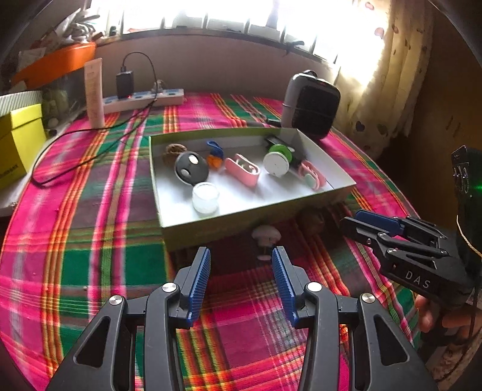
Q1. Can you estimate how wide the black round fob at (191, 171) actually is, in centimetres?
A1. Approximately 4.2 cm.

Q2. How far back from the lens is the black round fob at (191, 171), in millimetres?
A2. Depth: 198 mm.

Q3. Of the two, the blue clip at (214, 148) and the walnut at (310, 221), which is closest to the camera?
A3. The walnut is nearer the lens.

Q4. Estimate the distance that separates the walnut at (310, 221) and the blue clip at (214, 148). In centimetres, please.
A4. Best guess: 14.5 cm.

